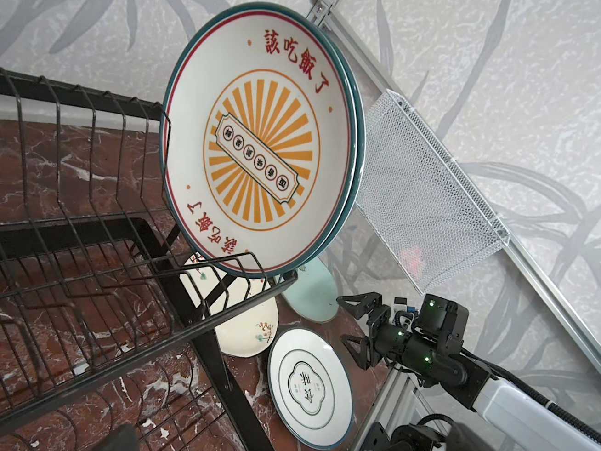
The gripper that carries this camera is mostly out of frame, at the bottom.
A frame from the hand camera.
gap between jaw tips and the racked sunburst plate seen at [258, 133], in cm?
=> About 23.5 centimetres straight-line.
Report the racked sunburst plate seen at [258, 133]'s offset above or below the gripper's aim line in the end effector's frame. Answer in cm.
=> Go 6.2 centimetres up.
